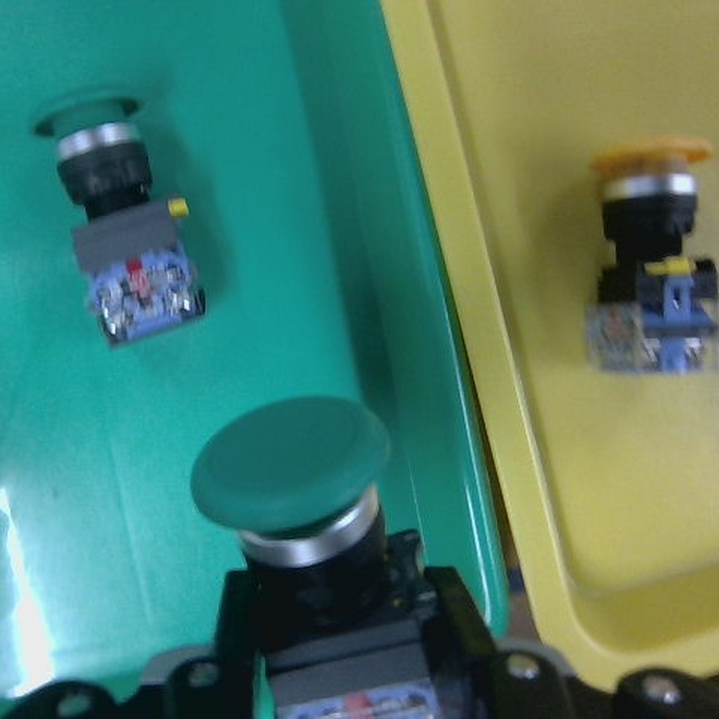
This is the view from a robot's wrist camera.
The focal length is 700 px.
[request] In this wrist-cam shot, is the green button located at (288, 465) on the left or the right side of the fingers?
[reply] Left
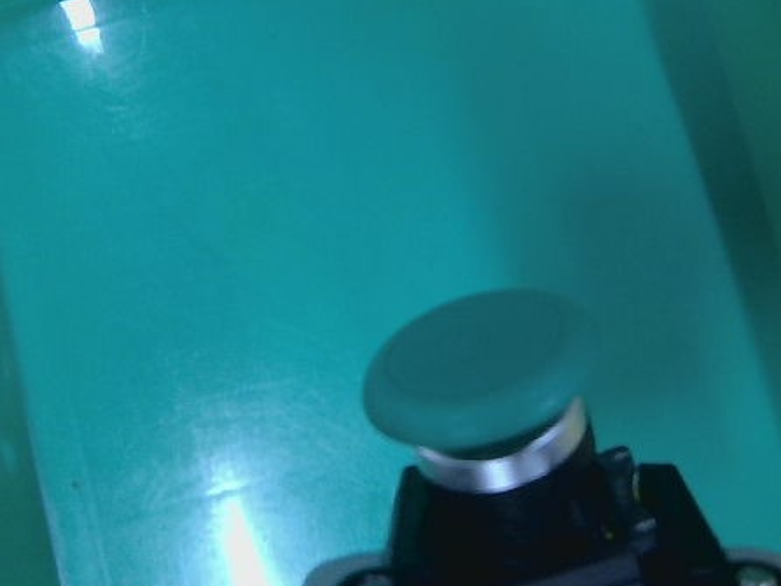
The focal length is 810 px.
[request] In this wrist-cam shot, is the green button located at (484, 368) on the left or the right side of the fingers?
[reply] Left
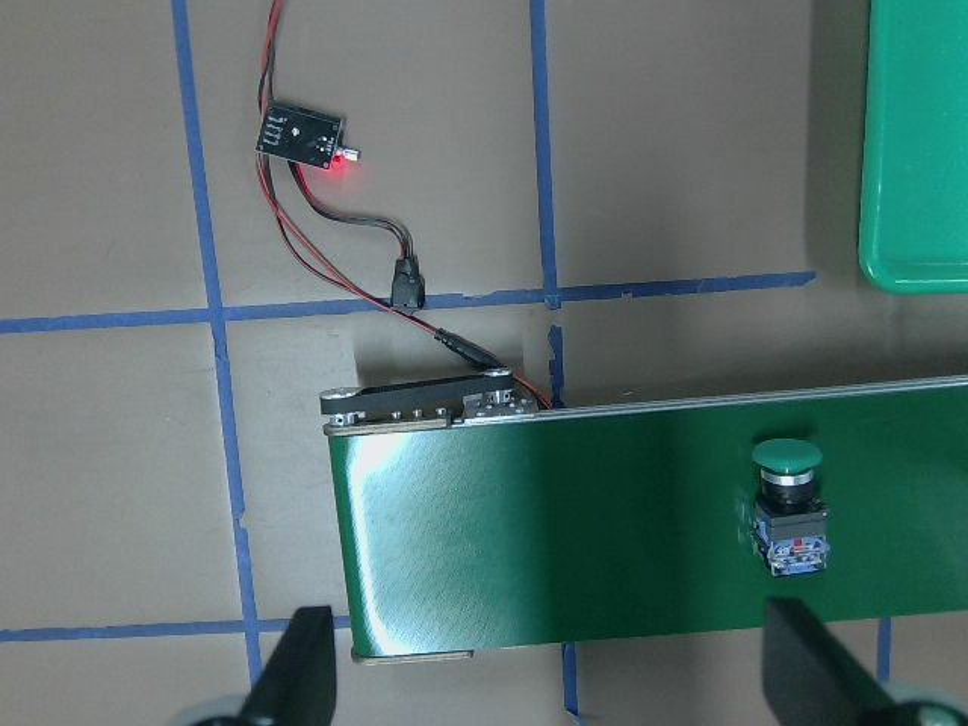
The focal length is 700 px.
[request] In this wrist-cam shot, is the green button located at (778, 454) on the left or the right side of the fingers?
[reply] Right
